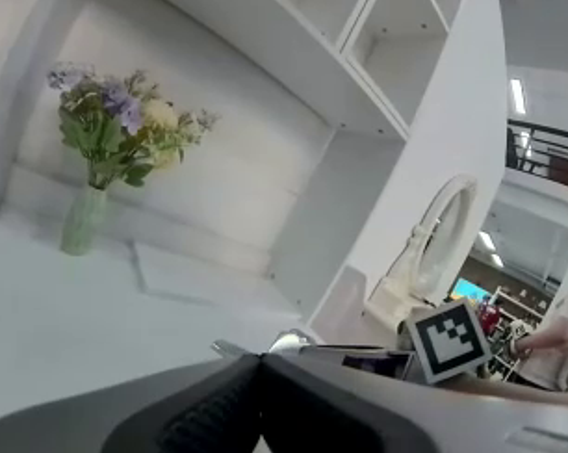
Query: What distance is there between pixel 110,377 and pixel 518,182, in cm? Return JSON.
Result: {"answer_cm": 472.0}
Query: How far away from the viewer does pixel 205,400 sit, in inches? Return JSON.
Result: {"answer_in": 2.7}
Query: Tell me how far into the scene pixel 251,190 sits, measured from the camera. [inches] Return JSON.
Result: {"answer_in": 28.7}
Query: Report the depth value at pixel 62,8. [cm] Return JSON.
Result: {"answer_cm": 27.0}
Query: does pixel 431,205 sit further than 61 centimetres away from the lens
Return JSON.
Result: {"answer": true}
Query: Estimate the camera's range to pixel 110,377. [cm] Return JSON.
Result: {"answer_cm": 25.1}
